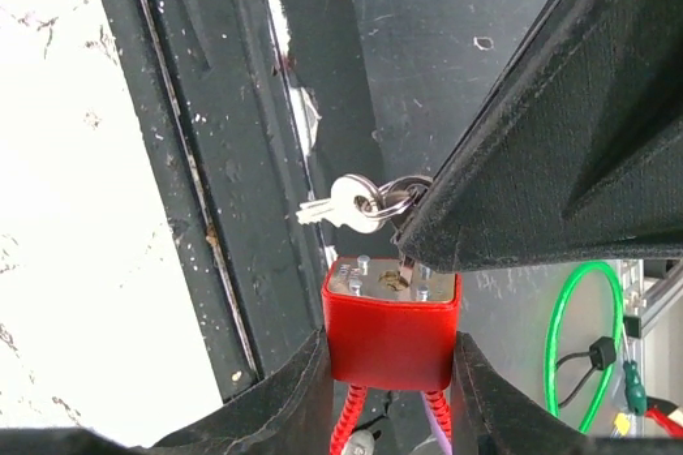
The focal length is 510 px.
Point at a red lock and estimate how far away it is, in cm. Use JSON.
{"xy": [390, 327], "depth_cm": 12.3}
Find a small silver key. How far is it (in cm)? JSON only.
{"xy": [355, 196], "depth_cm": 11.5}
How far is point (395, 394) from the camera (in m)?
0.390
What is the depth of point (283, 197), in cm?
30.6
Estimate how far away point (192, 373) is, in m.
0.276
